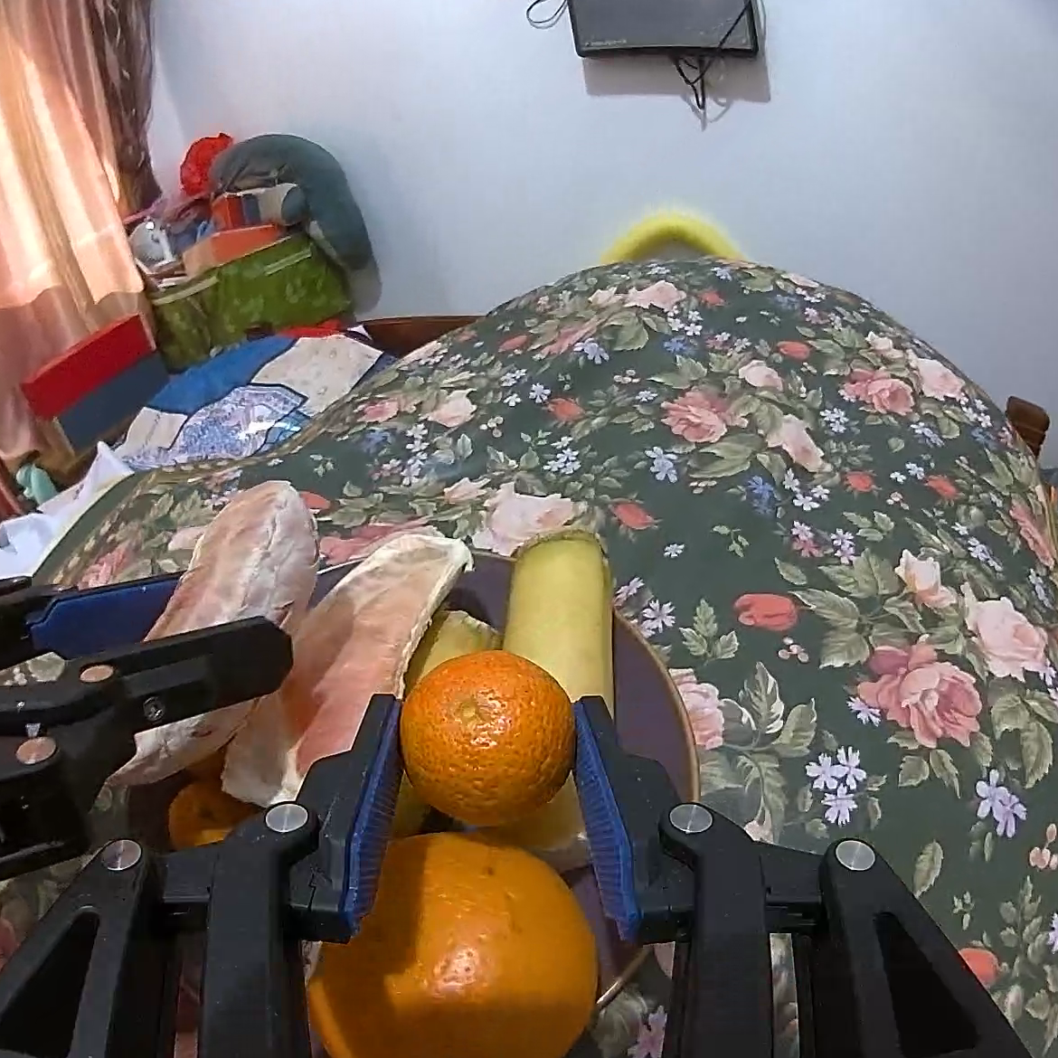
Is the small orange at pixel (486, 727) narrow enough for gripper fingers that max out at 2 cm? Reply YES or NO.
NO

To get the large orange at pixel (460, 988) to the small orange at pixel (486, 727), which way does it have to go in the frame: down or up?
up

